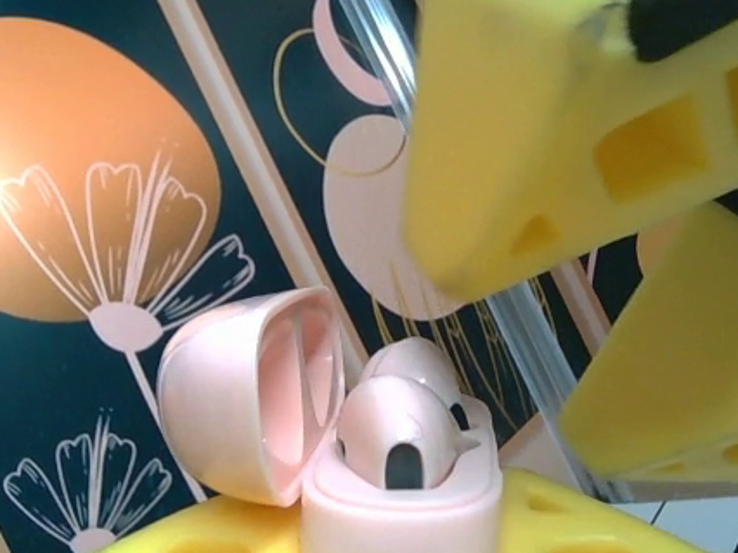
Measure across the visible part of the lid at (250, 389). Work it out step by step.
Actual size ≈ 2.1 cm
Edges: (246, 300), (257, 501)
Size in pixels = √((257 - 246)² + (501 - 300)²) = 201 px
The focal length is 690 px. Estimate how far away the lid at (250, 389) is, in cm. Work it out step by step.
Distance = focal length × actual size / size in pixels = 690 × 2.1 / 201 = 7.2 cm
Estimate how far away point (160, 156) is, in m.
0.61
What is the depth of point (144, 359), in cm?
54.8
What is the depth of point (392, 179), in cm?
80.8
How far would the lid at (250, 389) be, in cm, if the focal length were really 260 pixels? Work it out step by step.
Distance = focal length × actual size / size in pixels = 260 × 2.1 / 201 = 2.7 cm
